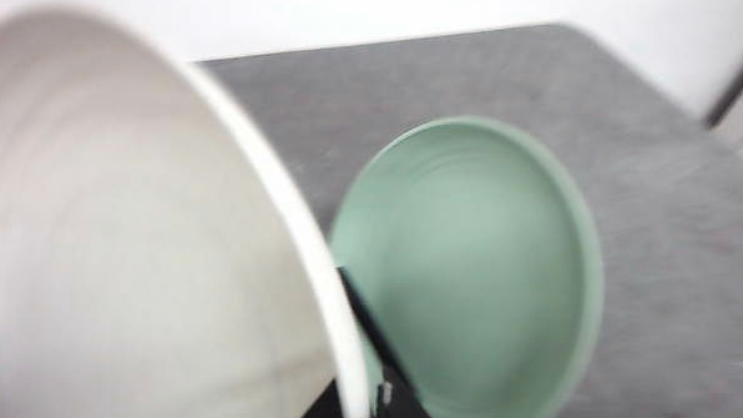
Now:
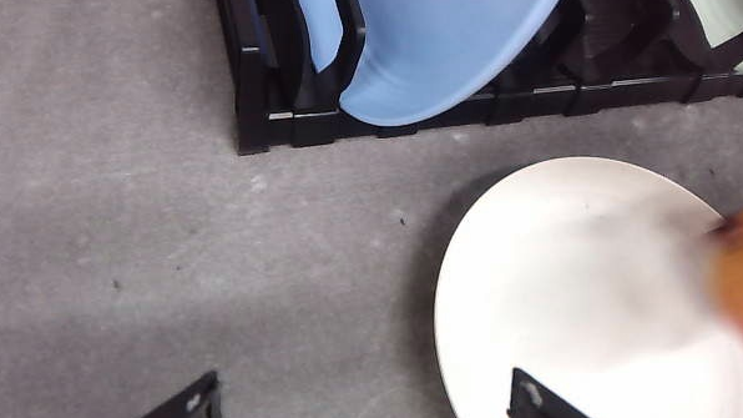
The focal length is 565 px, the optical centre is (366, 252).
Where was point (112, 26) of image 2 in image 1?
out of view
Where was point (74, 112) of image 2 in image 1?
out of view
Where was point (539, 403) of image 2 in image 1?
on the gripper
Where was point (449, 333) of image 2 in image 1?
out of view
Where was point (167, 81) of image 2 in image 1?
out of view
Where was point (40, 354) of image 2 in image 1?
out of view
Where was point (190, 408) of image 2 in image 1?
on the gripper
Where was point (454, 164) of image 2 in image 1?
out of view
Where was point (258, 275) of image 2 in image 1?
out of view
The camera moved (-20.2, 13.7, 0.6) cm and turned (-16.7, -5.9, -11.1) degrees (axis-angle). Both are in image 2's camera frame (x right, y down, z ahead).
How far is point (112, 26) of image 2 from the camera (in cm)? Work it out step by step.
Match in image 1: out of view, so can't triangulate
Estimated depth ≈ 32.2 cm
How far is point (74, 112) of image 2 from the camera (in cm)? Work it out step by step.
Match in image 1: out of view, so can't triangulate
Estimated depth ≈ 29.7 cm
